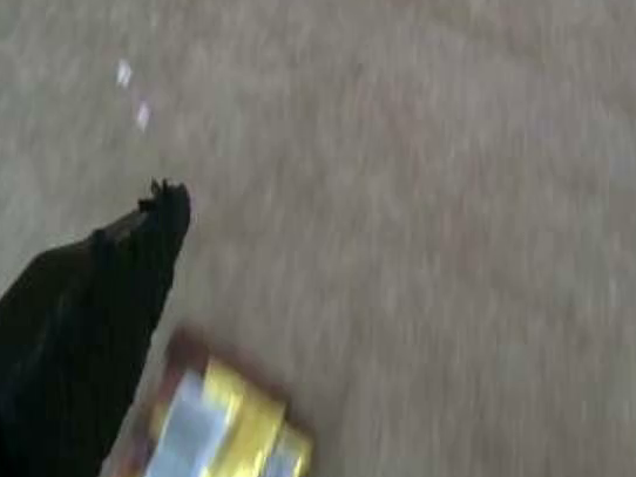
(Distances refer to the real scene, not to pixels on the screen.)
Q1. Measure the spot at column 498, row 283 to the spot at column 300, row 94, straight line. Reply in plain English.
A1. The distance separating the spot at column 498, row 283 and the spot at column 300, row 94 is roughly 5 inches.

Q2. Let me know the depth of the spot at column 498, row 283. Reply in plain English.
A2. From the lens, the spot at column 498, row 283 is about 11 inches away.

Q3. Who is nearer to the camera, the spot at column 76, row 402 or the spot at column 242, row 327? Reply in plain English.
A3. In the depth comparison of the spot at column 76, row 402 and the spot at column 242, row 327, the closer one is the spot at column 76, row 402.

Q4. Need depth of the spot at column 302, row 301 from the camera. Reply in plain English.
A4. The camera depth at the spot at column 302, row 301 is 10 inches.

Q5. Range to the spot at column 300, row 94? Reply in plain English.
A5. The distance between the lens and the spot at column 300, row 94 is 13 inches.

